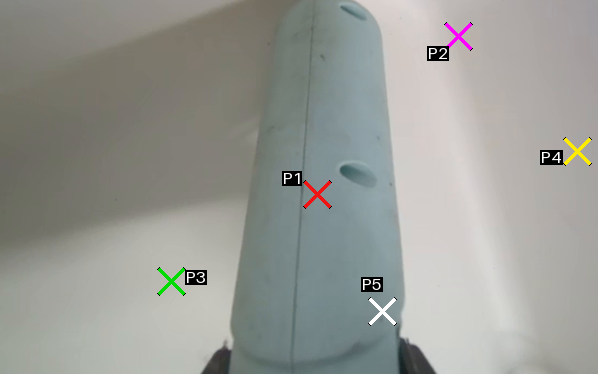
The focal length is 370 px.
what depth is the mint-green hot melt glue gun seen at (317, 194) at About 8.4 centimeters.
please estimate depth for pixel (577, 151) About 16.5 centimeters.
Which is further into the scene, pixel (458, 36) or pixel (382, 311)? Pixel (458, 36).
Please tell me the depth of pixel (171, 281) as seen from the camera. About 14.5 centimeters.
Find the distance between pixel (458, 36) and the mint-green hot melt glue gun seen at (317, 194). About 13.4 centimeters.
